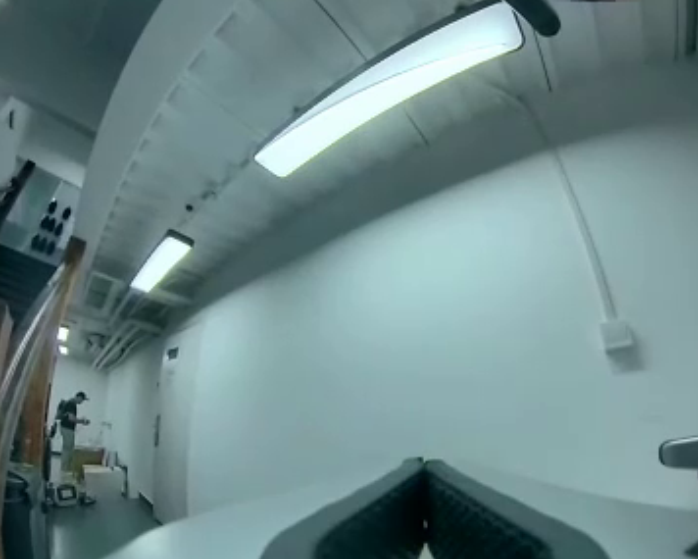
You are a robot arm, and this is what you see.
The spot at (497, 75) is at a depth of 4 ft.
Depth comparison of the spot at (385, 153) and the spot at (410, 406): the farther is the spot at (385, 153).
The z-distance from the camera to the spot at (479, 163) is 4 ft.
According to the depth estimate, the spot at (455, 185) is 4 ft from the camera.
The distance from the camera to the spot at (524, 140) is 4 ft.
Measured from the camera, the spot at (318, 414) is 5 ft away.
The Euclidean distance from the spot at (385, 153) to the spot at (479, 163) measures 2 ft.
